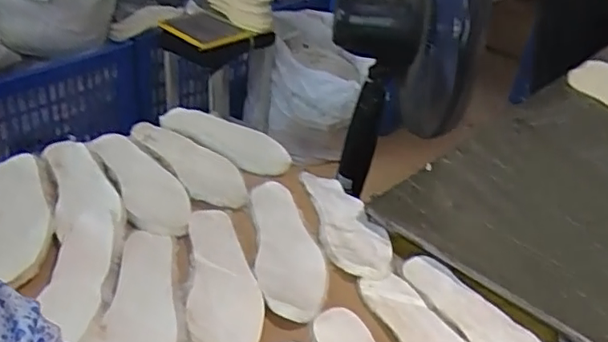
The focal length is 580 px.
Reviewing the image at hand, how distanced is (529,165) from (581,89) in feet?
1.10

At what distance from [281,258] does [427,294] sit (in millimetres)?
203

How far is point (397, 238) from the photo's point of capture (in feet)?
2.90

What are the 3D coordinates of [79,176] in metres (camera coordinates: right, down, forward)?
(-0.345, 0.008, 0.890)

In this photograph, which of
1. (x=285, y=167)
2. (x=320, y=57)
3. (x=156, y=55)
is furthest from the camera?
(x=320, y=57)

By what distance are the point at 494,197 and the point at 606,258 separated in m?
0.19

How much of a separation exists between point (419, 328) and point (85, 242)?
0.45 meters

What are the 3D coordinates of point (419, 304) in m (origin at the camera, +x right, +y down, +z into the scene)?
(0.152, 0.175, 0.763)

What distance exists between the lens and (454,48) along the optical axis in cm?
95.2

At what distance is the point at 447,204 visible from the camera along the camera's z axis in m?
0.92

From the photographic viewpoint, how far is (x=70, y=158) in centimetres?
92.7

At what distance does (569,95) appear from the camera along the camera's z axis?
4.280 ft

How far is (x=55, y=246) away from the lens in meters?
0.78

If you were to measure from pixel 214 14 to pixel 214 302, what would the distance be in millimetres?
1323

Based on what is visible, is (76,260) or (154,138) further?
(154,138)

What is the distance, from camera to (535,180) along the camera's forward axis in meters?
1.02

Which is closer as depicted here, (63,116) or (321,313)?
(321,313)

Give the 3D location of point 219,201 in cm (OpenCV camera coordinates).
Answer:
(-12.8, 4.6, 88.2)

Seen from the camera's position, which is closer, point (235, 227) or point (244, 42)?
point (235, 227)

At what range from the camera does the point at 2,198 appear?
2.796ft

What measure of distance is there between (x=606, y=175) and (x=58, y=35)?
1.49m

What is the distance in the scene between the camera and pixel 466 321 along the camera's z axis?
2.451ft

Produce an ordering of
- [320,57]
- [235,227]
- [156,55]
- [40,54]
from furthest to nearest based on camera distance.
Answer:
[320,57] → [156,55] → [40,54] → [235,227]
